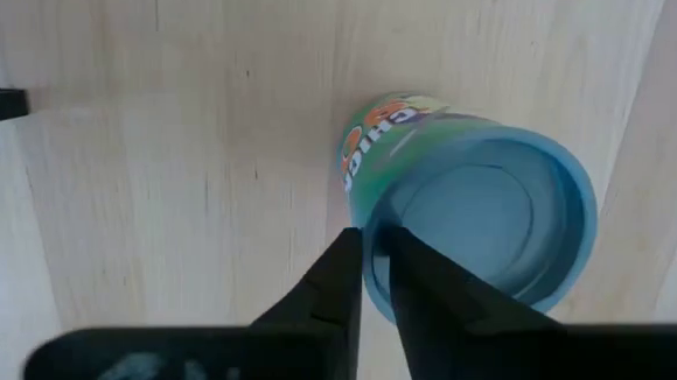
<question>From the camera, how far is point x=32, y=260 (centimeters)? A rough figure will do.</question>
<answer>about 19 centimeters</answer>
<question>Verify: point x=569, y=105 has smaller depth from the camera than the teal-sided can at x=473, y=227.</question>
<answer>no</answer>
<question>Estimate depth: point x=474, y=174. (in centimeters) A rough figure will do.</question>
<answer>about 11 centimeters</answer>
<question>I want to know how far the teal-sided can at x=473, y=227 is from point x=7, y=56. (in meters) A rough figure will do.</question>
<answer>about 0.20 meters</answer>
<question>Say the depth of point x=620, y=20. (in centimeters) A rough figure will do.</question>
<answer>about 16 centimeters</answer>
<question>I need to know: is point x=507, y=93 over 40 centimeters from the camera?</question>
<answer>no</answer>
